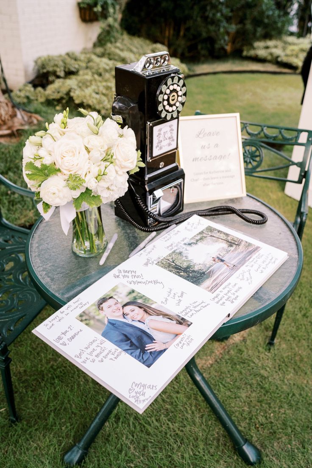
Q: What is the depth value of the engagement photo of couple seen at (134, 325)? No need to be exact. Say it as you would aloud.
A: one hundred twenty-seven centimetres
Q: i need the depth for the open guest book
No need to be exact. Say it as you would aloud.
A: one hundred thirty centimetres
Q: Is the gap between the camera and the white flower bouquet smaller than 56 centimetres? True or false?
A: false
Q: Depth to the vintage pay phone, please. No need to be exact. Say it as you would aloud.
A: one hundred forty-seven centimetres
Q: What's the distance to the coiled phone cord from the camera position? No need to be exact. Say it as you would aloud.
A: one hundred sixty-two centimetres
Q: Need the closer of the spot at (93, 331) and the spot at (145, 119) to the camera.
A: the spot at (93, 331)
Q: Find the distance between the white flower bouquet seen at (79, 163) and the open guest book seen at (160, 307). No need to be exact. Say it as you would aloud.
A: thirty-six centimetres
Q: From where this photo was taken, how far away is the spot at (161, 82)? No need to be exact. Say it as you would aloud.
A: one hundred forty centimetres
